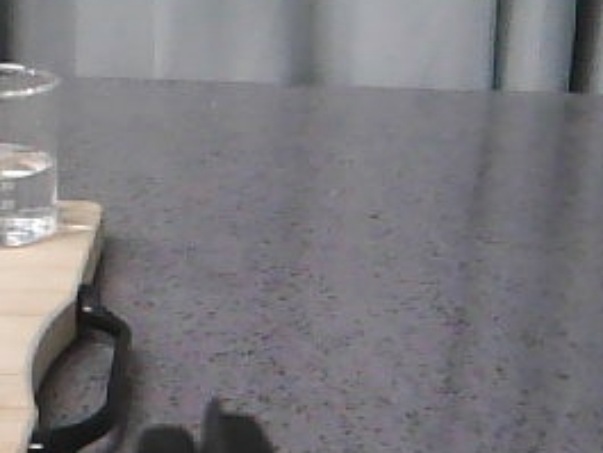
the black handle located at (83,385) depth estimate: 35.3 cm
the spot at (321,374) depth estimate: 36.8 cm
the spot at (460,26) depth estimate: 75.3 cm
